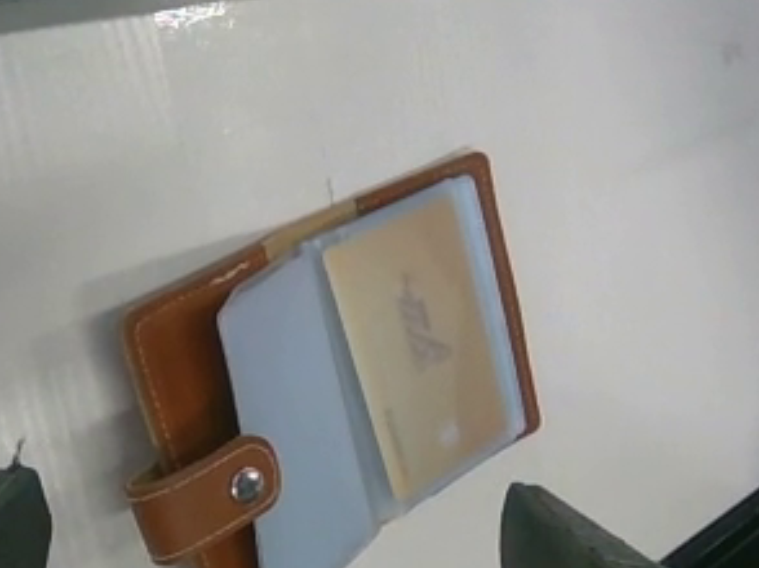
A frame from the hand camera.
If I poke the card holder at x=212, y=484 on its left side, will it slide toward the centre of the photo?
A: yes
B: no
A

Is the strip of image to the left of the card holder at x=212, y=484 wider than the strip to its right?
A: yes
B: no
B

